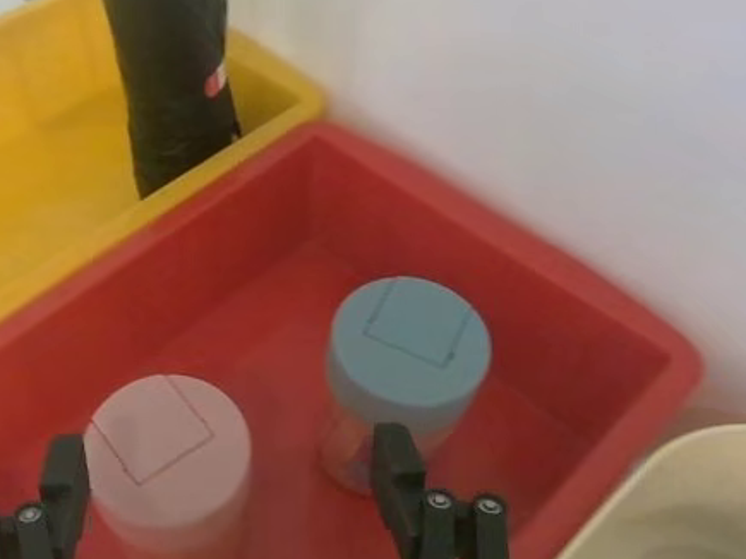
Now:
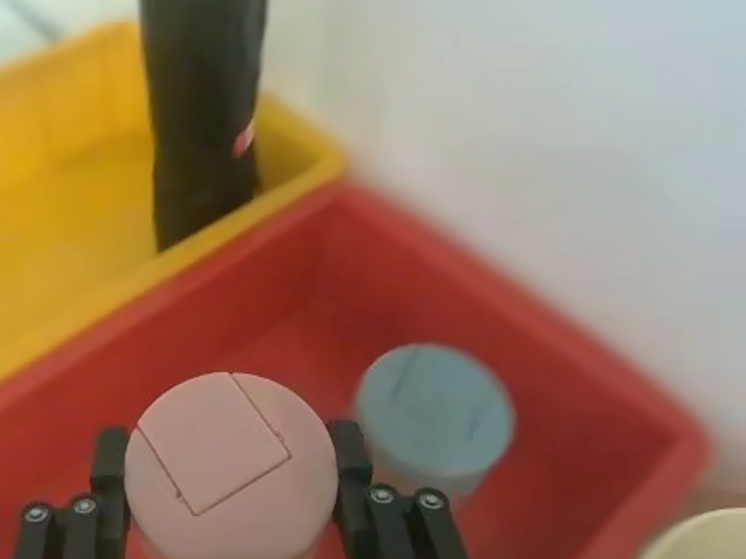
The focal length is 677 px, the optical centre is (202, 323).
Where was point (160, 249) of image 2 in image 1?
[141, 197]
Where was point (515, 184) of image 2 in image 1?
[495, 107]
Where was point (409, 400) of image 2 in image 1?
[384, 332]
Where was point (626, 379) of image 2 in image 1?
[616, 302]
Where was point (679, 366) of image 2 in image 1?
[673, 286]
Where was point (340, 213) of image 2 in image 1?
[320, 153]
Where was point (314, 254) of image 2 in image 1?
[297, 198]
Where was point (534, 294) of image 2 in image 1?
[521, 222]
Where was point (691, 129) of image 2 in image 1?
[670, 28]
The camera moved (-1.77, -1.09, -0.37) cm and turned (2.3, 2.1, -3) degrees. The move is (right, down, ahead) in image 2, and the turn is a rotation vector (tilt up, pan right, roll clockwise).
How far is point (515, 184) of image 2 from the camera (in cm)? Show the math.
In image 1: (495, 107)
Lens distortion: small
With the camera's turn undone = (495, 107) rotated by (-2.3, -2.1, 3) degrees = (473, 154)
Parallax in x = 473 − 515 = -42 px
Pixels from centre = 473 − 202 = 271 px
Depth = (focal length × move right − pixels from centre × move ahead) / parallax = (677 × (-1.77) − 271 × (-0.37)) / (-42) = (-1198.29 − (-100.27)) / (-42) = -1098.02 / (-42) = 26.1 cm
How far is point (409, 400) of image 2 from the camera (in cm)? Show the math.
In image 1: (384, 332)
Lens distortion: small
With the camera's turn undone = (384, 332) rotated by (-2.3, -2.1, 3) degrees = (356, 368)
Parallax in x = 356 − 409 = -53 px
Pixels from centre = 356 − 202 = 154 px
Depth = (focal length × move right − pixels from centre × move ahead) / parallax = (677 × (-1.77) − 154 × (-0.37)) / (-53) = (-1198.29 − (-56.98)) / (-53) = -1141.31 / (-53) = 21.5 cm
